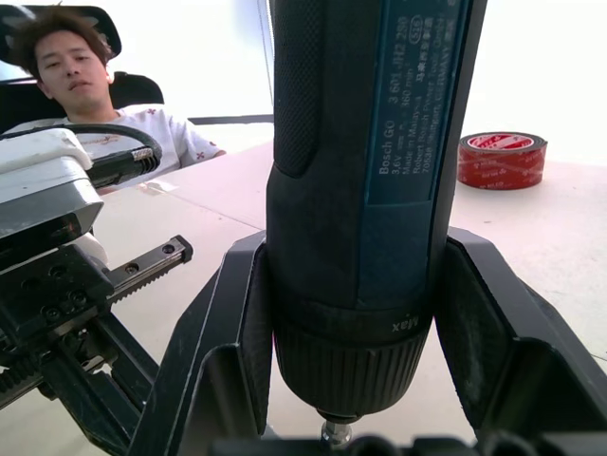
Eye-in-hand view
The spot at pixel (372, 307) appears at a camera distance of 71 mm.
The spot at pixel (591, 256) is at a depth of 352 mm.
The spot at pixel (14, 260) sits 122 mm from the camera.
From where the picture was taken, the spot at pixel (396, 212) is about 64 mm away.
